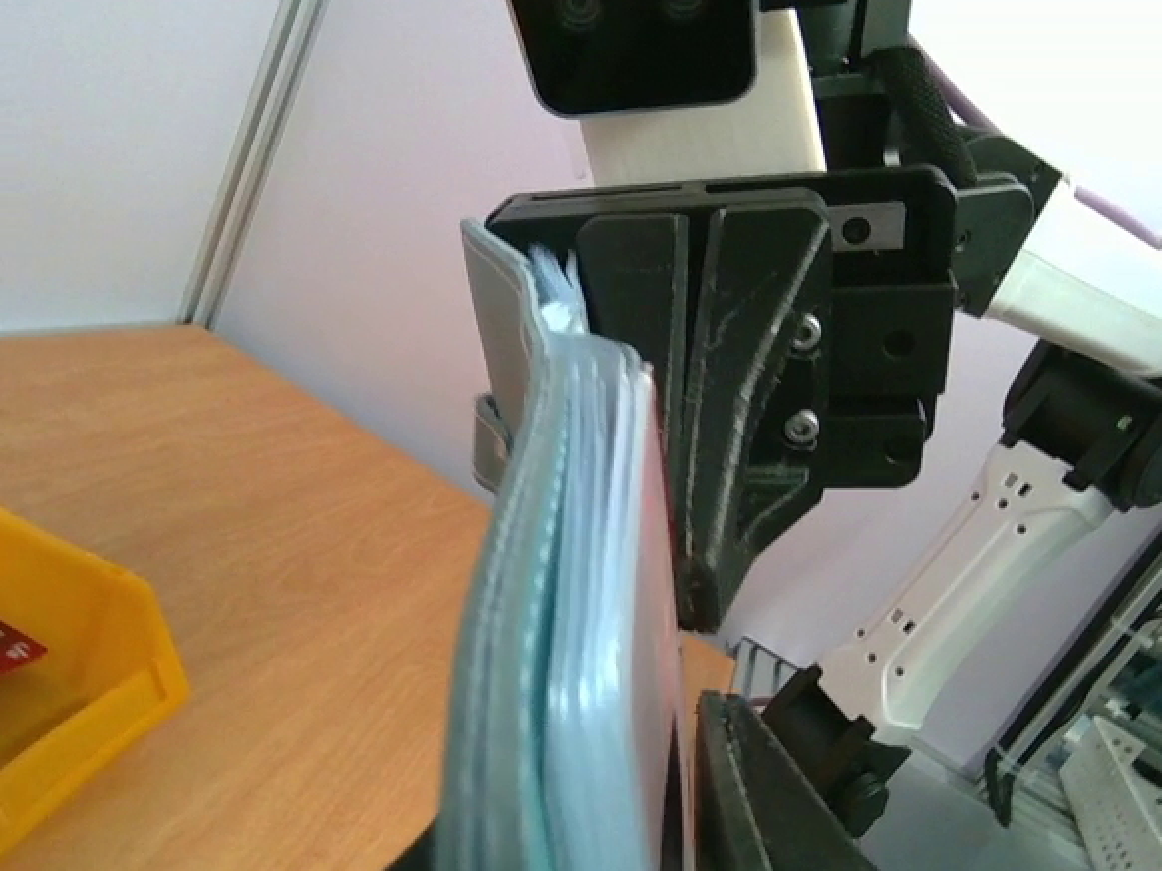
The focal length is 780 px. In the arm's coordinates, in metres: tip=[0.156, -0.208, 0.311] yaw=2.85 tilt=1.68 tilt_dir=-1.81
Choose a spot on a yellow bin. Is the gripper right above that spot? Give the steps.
Yellow bin: pixel (108, 678)
Spot straight below the gripper: below the picture
Gap right in the picture ≈ -0.167 m
Gap up in the picture ≈ 0.259 m
Picture right, in the arm's axes = (cos(yaw), sin(yaw)) = (cos(2.85), sin(2.85)) = (-0.958, 0.287)
Picture up, in the arm's axes = (-sin(yaw), cos(yaw)) = (-0.287, -0.958)
Move = gap right · picture right + gap up · picture up = -0.167 · (-0.958, 0.287) + 0.259 · (-0.287, -0.958) = (0.086, -0.296) m
Target = tip + move = (0.156, -0.208) + (0.086, -0.296) = (0.242, -0.504) m
Distance to move = √(0.086² + (-0.296)²) = 0.308 m
Lined up (within 0.02 m)? 0.308 ≥ 0.02, so no
